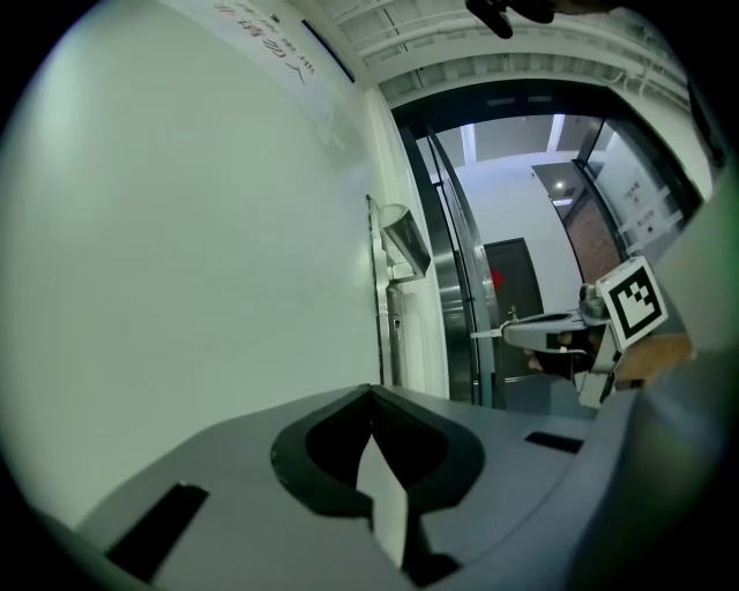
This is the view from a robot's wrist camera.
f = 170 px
| the spot at (435, 364) depth estimate | 11 inches |
| the spot at (501, 224) depth estimate | 103 inches |
| the spot at (492, 184) depth estimate | 108 inches |
| the spot at (427, 383) depth estimate | 10 inches |
| the spot at (229, 345) depth estimate | 3 inches |
| the spot at (234, 296) depth estimate | 3 inches |
